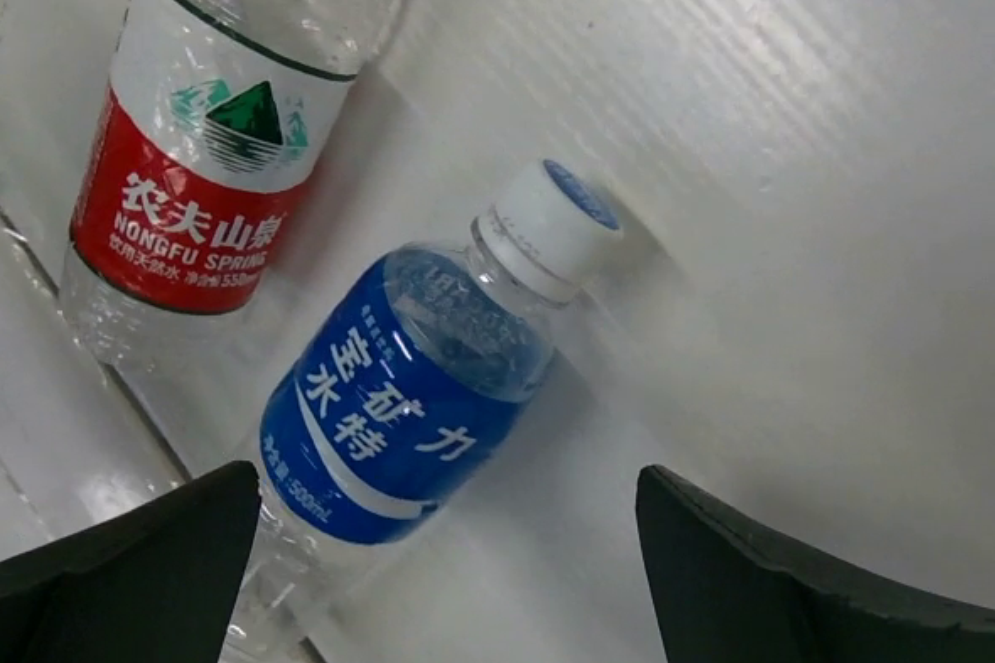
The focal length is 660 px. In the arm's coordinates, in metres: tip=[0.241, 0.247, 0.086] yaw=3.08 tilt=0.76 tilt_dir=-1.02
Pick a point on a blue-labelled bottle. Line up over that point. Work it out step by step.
Blue-labelled bottle: pixel (424, 368)
Going straight down, the gripper lands at: (512, 433)
Error right in the image ≈ -0.014 m
Error up in the image ≈ 0.021 m
Image right, in the arm's axes = (cos(yaw), sin(yaw)) = (cos(3.08), sin(3.08)) = (-0.998, 0.062)
Image up, in the arm's axes = (-sin(yaw), cos(yaw)) = (-0.062, -0.998)
Move = error right · image right + error up · image up = -0.014 · (-0.998, 0.062) + 0.021 · (-0.062, -0.998) = (0.013, -0.022) m
New position = tip + move = (0.241, 0.247) + (0.013, -0.022) = (0.254, 0.225) m
Distance to move = √(0.013² + (-0.022)²) = 0.026 m
Lined up before the move (within 0.02 m)? 0.026 ≥ 0.02, so no
